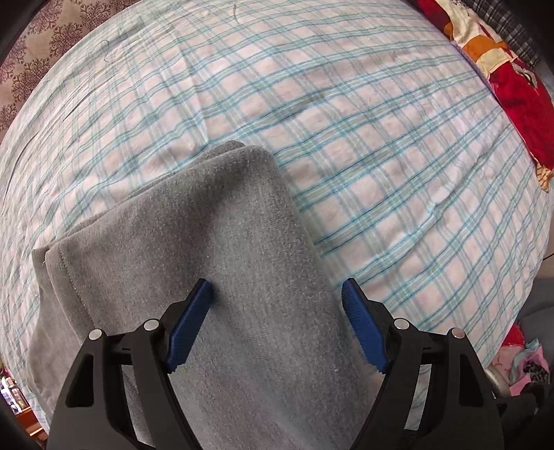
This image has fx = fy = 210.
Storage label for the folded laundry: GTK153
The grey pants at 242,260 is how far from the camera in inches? Approx. 4.3 inches
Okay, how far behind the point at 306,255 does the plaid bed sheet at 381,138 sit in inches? Approx. 1.5 inches
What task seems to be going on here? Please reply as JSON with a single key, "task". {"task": "folding a garment on a bed"}
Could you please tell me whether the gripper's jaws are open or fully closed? Open
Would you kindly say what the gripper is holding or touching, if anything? Soft grey fabric
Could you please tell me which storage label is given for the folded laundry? The storage label for the folded laundry is GTK153.
